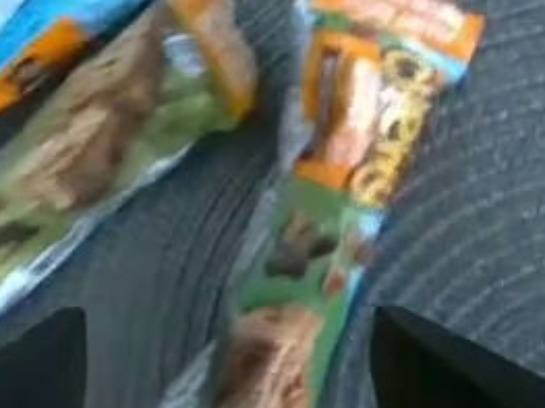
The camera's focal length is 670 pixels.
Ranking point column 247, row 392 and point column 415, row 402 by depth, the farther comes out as point column 247, row 392.
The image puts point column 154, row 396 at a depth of 16.4cm.
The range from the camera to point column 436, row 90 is 14.1cm.
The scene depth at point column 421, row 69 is 13.9cm.
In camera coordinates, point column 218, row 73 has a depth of 14.5cm.
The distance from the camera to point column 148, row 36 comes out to 14.7cm.
